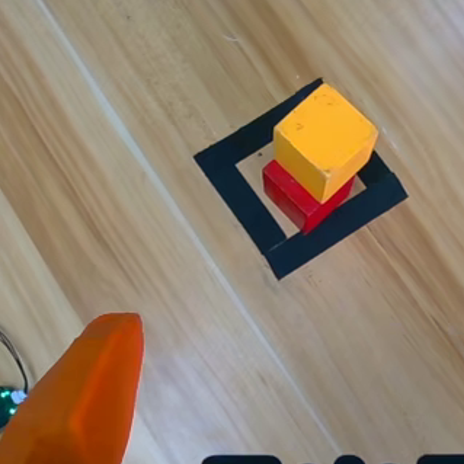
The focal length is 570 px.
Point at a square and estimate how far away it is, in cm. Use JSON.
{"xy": [287, 255], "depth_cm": 36.8}
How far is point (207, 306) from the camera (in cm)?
36.3
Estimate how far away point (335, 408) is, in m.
0.353
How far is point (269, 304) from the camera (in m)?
0.363
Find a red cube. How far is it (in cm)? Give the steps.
Location: (306, 211)
Endpoints: (265, 192), (336, 206)
Span in the image = √((336 - 265)² + (206 - 192)²) = 72 px
Actual span ≈ 4.7 cm
Distance from the camera = focal length × actual span / span in the image = 570 × 4.7 / 72 = 37.2 cm
